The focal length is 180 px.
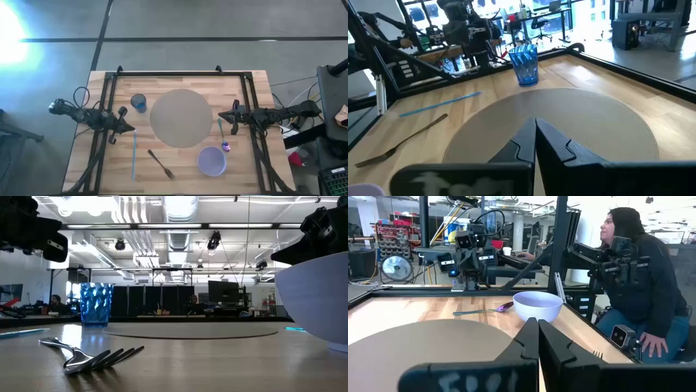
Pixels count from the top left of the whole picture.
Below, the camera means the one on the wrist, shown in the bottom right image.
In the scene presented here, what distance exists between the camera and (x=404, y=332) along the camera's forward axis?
1.215 ft

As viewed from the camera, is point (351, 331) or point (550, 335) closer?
point (550, 335)

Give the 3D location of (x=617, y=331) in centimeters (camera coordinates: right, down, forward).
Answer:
(24.0, 9.1, 45.1)

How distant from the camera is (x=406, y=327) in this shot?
38.8cm

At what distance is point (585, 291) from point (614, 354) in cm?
52.0

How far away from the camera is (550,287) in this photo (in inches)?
30.09

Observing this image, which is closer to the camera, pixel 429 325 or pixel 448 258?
pixel 429 325

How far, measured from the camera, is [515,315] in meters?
0.53

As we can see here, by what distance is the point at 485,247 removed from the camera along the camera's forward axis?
1.844ft

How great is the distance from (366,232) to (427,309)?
147.14 inches

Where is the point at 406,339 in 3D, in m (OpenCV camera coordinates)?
(-0.237, 0.088, 0.352)

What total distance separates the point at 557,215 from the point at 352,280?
3539 millimetres

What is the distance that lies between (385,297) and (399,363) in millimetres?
408

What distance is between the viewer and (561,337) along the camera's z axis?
79 millimetres

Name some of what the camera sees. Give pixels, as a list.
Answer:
- person (642, 289)

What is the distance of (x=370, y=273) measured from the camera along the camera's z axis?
302.7 cm

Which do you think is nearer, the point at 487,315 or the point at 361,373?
the point at 361,373

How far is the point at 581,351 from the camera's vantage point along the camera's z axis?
0.07 meters
